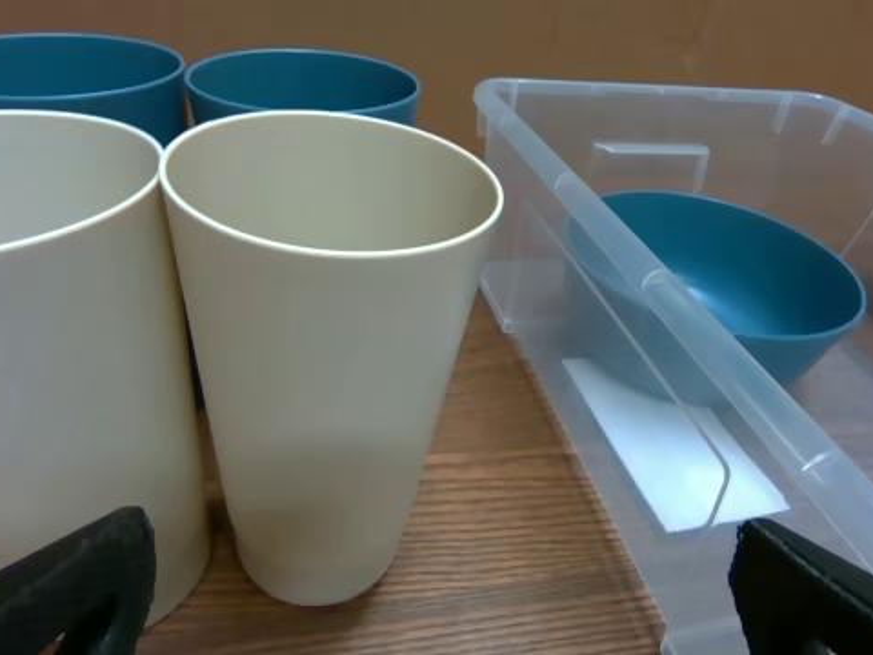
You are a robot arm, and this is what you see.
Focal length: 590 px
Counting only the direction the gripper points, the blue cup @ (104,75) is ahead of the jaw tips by twenty centimetres.
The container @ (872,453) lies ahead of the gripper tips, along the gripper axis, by nineteen centimetres.
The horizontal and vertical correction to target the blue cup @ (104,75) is fifteen centimetres left and six centimetres up.
